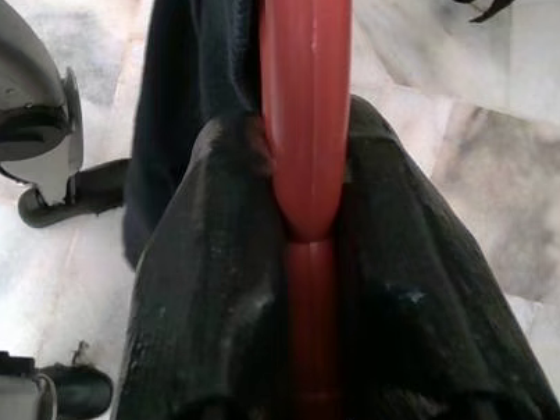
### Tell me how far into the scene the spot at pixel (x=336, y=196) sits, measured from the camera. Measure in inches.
Depth: 2.5 in.

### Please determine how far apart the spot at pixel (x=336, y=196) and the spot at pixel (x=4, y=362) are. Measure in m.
It comes to 0.453 m.

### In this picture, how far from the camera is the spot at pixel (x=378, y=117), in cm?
Around 7.8 cm.

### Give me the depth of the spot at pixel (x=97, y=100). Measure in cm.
The depth is 90.3 cm.

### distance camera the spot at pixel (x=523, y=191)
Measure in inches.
It's roughly 37.9 in from the lens.

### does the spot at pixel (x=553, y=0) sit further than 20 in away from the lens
Yes.

